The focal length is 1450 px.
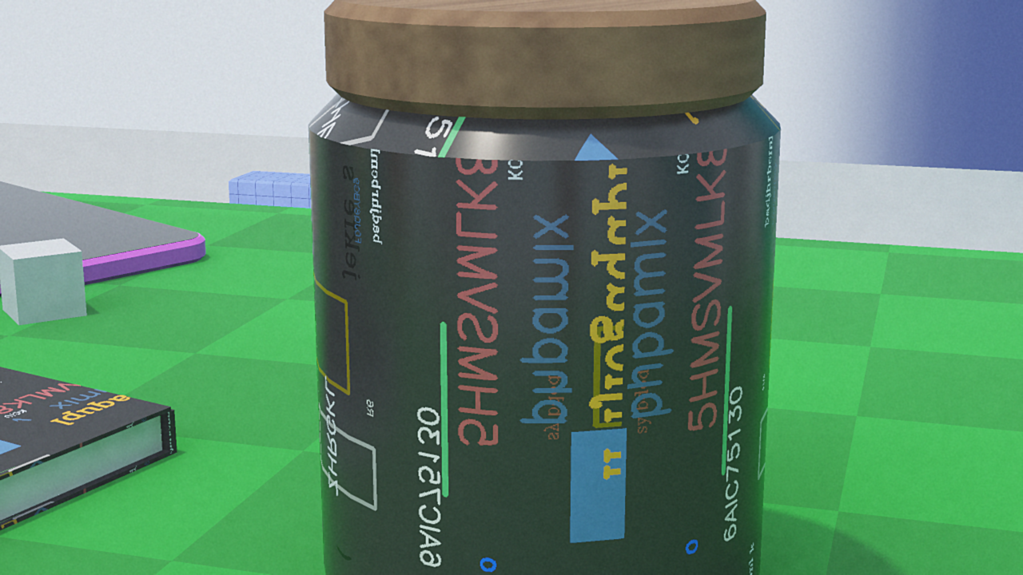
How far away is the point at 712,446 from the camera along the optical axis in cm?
22.2

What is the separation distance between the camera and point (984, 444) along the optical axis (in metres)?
0.326

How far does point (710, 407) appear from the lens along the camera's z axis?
0.220 meters

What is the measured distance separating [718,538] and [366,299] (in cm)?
6.7

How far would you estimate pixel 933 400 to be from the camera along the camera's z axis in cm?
35.5

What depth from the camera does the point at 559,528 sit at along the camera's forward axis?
215 mm

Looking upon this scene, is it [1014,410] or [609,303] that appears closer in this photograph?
[609,303]

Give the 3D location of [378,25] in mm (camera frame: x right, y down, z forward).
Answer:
(-19, -38, 209)

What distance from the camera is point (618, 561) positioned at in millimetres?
218

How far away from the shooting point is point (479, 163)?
0.664ft

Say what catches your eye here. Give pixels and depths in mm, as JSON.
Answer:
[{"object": "jar", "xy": [543, 286], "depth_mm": 206}]

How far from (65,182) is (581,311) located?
4451mm

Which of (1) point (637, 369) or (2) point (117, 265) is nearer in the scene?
(1) point (637, 369)

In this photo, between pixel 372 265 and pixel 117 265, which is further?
pixel 117 265

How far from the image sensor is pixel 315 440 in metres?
0.329

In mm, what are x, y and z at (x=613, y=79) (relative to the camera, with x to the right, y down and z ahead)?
(14, -29, 202)

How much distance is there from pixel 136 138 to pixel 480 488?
17.241 feet
